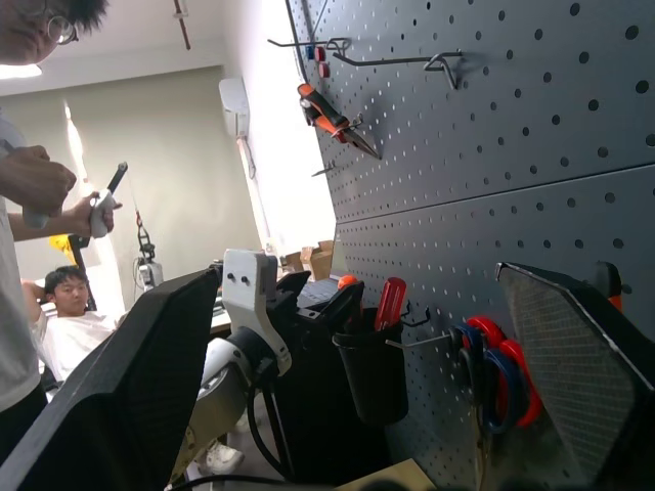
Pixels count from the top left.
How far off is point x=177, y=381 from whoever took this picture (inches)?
3
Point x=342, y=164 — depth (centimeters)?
62
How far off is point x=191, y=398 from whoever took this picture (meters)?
0.08
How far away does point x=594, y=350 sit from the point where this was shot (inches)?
3
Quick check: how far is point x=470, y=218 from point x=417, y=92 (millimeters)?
121
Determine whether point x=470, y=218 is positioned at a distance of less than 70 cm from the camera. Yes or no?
Yes.
